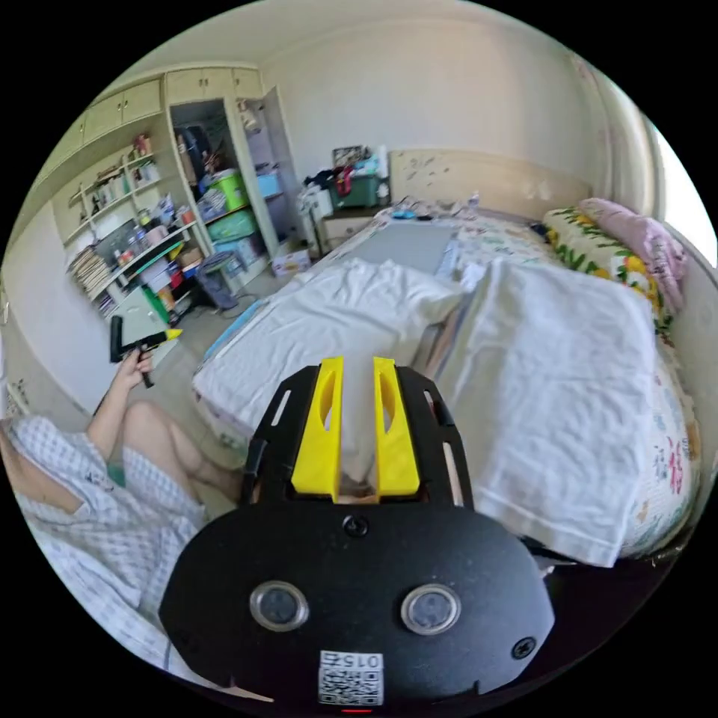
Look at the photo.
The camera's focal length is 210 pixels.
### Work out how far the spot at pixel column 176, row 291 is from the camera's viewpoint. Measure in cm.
Around 188.6 centimeters.

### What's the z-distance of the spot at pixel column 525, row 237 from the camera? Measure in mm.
1139 millimeters or so.

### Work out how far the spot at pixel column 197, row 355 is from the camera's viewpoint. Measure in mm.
1621 millimeters or so.

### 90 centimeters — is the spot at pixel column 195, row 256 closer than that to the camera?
No

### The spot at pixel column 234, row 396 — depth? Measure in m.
Roughly 0.488 meters.

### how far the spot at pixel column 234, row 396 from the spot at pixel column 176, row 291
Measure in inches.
Roughly 100.7 inches.

